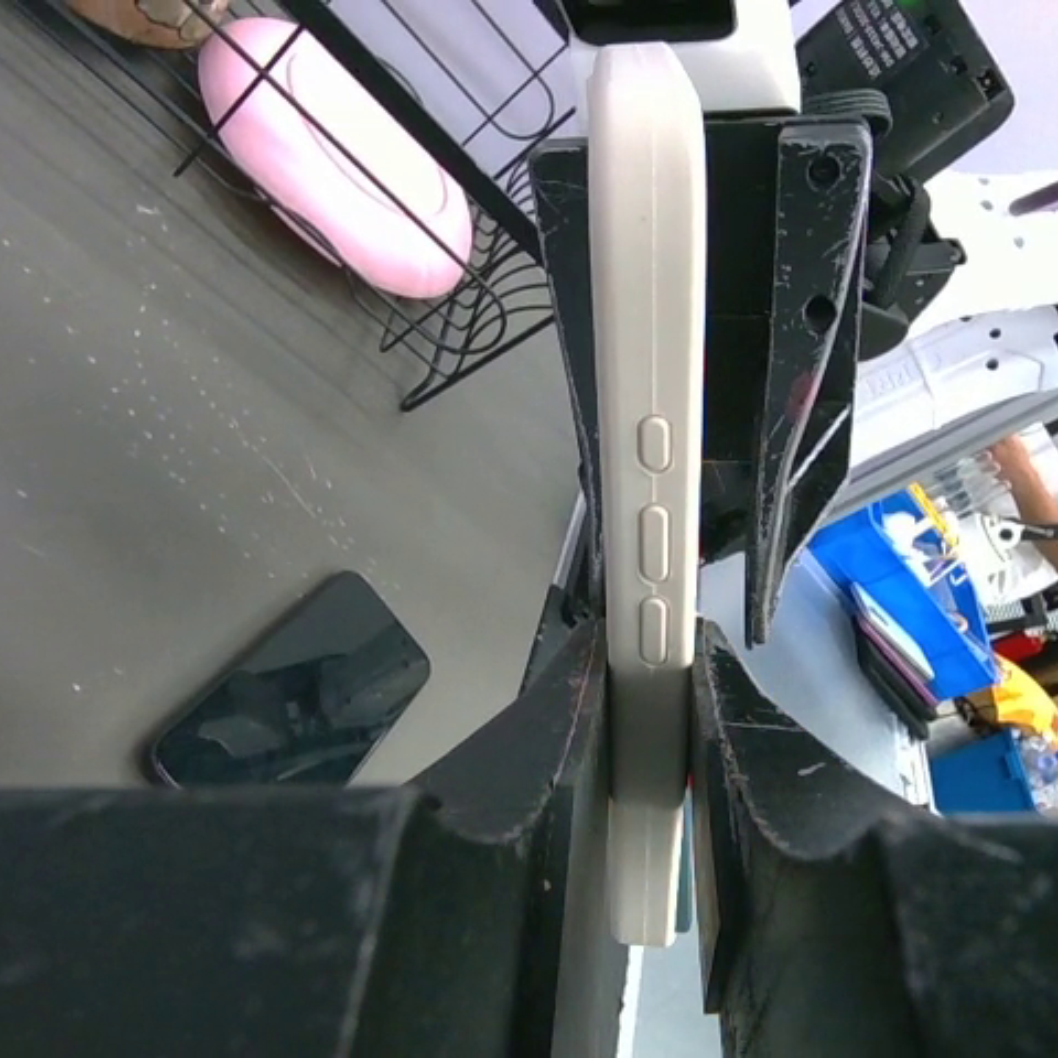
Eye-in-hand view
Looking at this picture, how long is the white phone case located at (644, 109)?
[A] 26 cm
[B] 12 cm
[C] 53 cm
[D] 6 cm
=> [B] 12 cm
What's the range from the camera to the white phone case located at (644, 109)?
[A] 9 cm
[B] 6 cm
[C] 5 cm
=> [A] 9 cm
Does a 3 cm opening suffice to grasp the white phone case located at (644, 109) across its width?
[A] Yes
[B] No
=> [A] Yes
